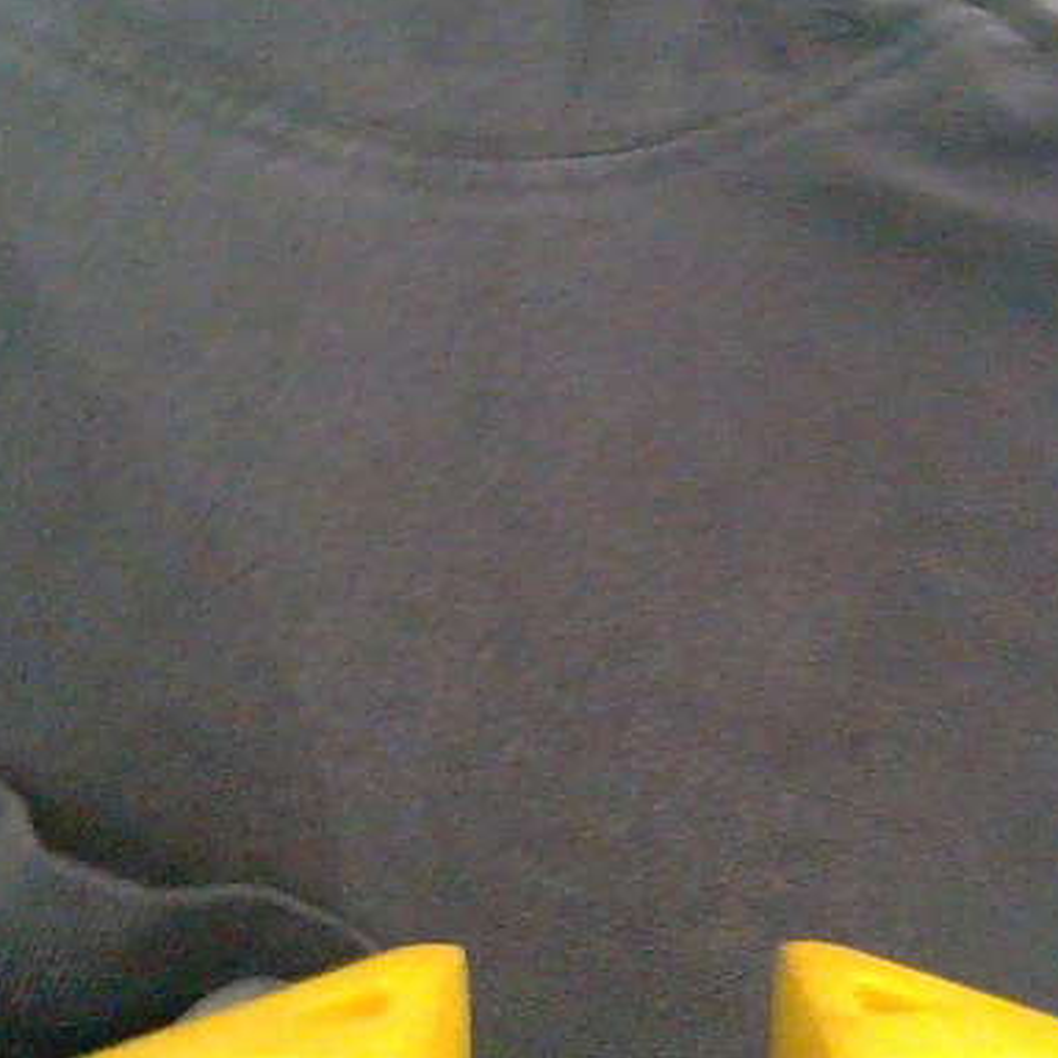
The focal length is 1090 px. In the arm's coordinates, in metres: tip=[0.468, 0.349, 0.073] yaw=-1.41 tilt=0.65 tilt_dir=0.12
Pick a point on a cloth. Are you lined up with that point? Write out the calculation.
Cloth: pixel (613, 463)
Where the gripper would land if lowered straight down: (614, 928)
Error right in the picture ≈ 0.000 m
Error up in the picture ≈ 0.063 m
Picture right, in the arm's axes = (cos(yaw), sin(yaw)) = (cos(-1.41), sin(-1.41)) = (0.160, -0.987)
Picture up, in the arm's axes = (-sin(yaw), cos(yaw)) = (0.987, 0.160)
Move = error right × picture right + error up × picture up = 0.000 × (0.160, -0.987) + 0.063 × (0.987, 0.160) = (0.062, 0.010) m
Goal = tip + move = (0.468, 0.349) + (0.062, 0.010) = (0.530, 0.359) m
Distance to move = √(0.062² + 0.010²) = 0.063 m
Lined up (within 0.02 m)? 0.063 ≥ 0.02, so no
